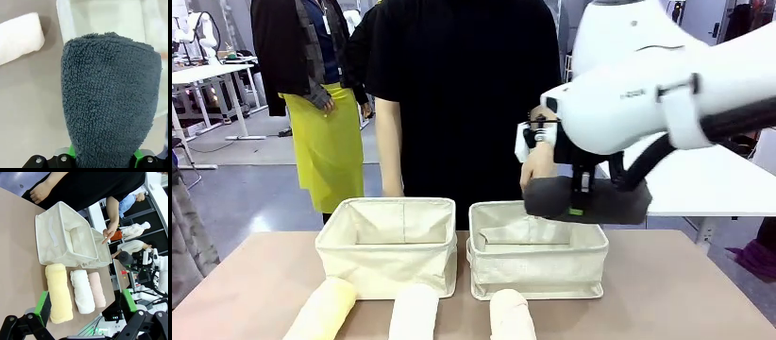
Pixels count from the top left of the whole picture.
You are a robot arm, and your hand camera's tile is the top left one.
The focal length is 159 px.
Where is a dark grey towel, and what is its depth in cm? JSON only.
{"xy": [111, 101], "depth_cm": 9.1}
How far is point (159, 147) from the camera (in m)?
0.574
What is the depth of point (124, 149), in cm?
10.3
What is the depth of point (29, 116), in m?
0.350
